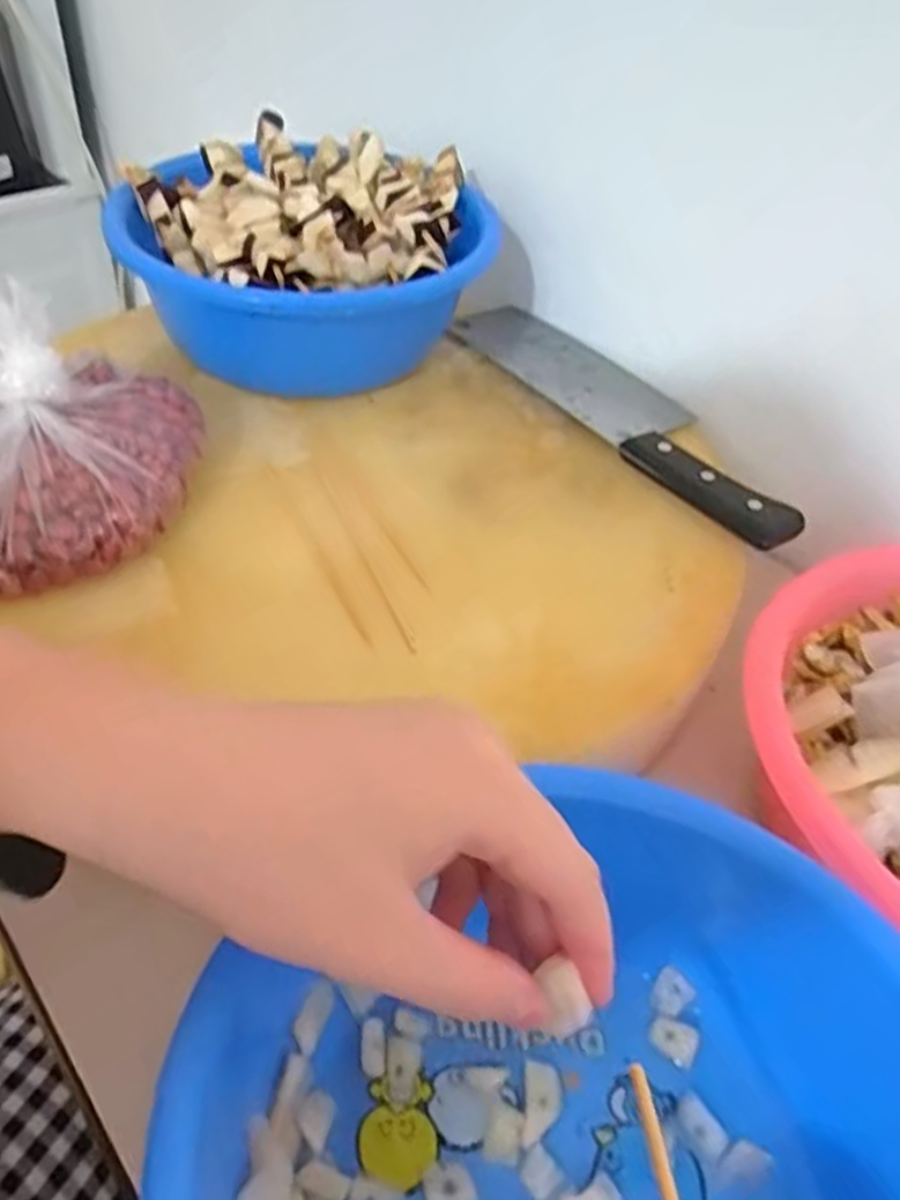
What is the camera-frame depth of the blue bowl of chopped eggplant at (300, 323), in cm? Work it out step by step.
Edge pixels: (104, 240), (502, 238)
Physical size across the line of sight ≈ 23.4 cm
Apparent size = √((502 - 104)² + (240 - 238)²) = 398 px
Focal length ≈ 850 px
Depth = focal length × physical size / apparent size = 850 × 23.4 / 398 = 50.0 cm
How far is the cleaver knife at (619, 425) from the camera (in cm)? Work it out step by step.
Edge pixels: (482, 312), (798, 535)
Physical size across the line of sight ≈ 22.4 cm
Apparent size = √((798 - 482)² + (535 - 312)²) = 387 px
Depth = focal length × physical size / apparent size = 850 × 22.4 / 387 = 49.2 cm
